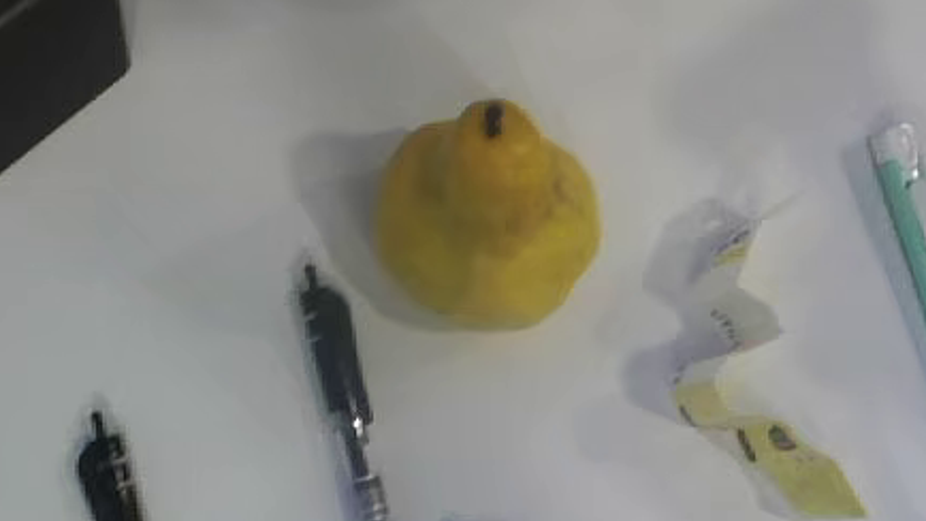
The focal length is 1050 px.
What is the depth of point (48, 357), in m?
0.35
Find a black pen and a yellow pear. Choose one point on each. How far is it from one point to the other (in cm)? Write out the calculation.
Black pen: at (105, 470), depth ≈ 34.1 cm
Yellow pear: at (489, 231), depth ≈ 31.2 cm
Gap across the image ≈ 14.2 cm
Depth gap = 34.1 − 31.2 = 2.9 cm
Straight-line distance = √(gap across the image² + depth gap²) = √(14.2² + 2.9²) = 14.5 cm
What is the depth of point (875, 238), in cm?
40.4
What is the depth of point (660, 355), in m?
0.39
